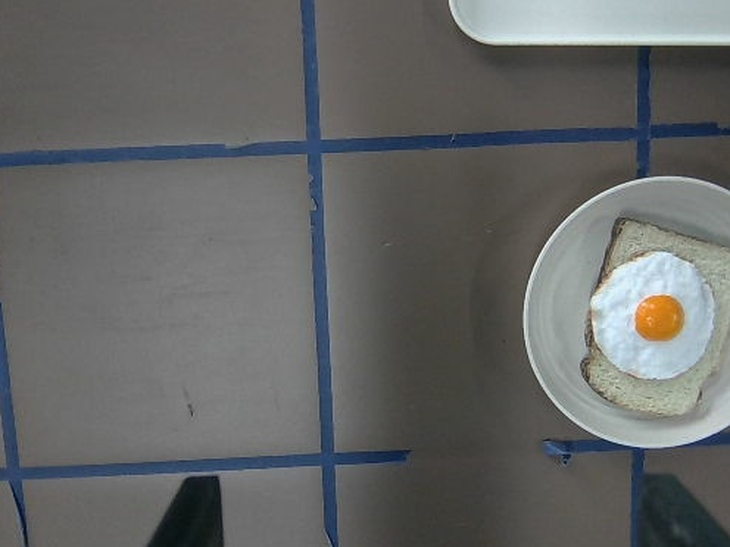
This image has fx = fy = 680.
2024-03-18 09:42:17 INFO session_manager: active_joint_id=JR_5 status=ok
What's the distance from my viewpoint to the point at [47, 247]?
~50.5 centimetres.
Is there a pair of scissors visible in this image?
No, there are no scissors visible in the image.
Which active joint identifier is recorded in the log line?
JR_5
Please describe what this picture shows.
The picture shows a fried egg on a slice of bread in a round white dish, set on a brown surface marked with blue tape, with part of a white tray at the top and dark gripper fingers at the bottom.
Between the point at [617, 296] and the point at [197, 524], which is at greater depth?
The point at [617, 296].
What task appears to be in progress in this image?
Possibly arranging or serving food
